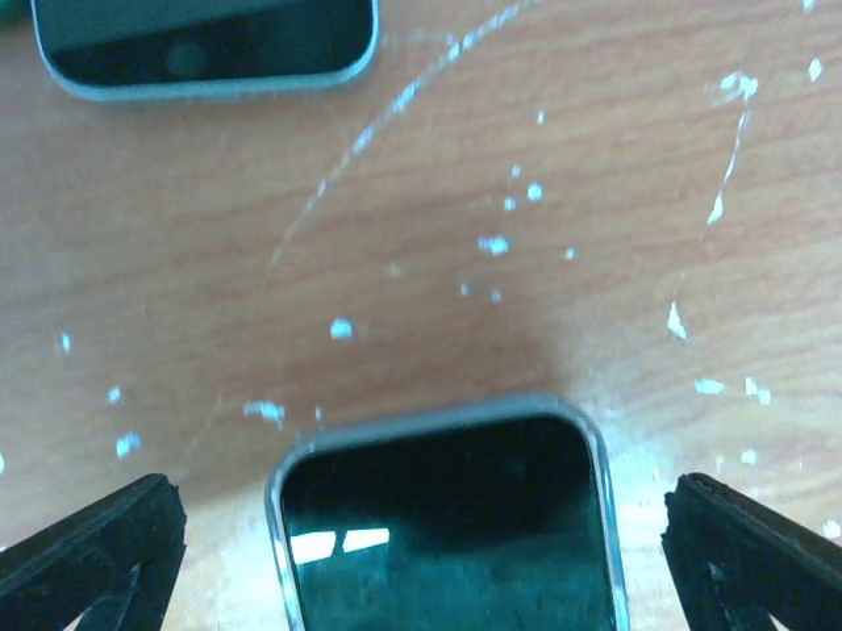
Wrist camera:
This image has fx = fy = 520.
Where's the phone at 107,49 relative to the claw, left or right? left
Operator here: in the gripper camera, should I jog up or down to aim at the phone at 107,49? up
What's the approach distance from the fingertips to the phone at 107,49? approx. 4.8 centimetres
